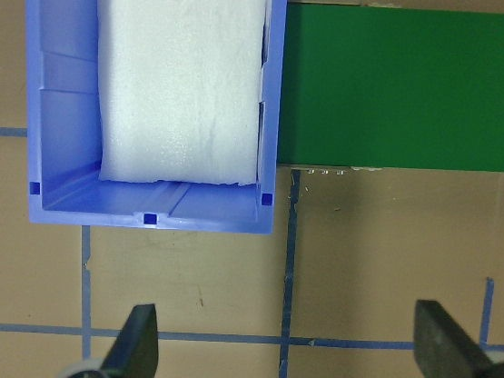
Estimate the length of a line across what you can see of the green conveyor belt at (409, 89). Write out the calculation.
True span ≈ 14.6 cm
Edges: (407, 167), (413, 10)
Span in pixels = √((413 - 407)² + (167 - 10)²) = 157 px
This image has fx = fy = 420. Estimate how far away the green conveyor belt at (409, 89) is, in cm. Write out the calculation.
Depth = focal length · true span / span in pixels = 420 · 14.6 / 157 = 39.1 cm
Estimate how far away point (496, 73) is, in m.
0.397
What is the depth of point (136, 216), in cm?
34.5
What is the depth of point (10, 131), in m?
0.476
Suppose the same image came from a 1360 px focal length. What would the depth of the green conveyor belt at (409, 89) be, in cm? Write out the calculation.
Depth = focal length · true span / span in pixels = 1360 · 14.6 / 157 = 126.5 cm
